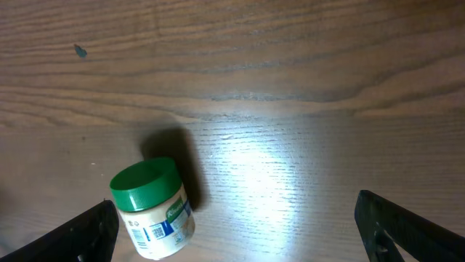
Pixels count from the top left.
Does the green lid have a width larger than 9.4 centimetres? True or false?
False.
How far apart are the barcode at pixel <136, 232> and the green lid at pixel <146, 184> in real space, point to point?
Approximately 5.1 centimetres.
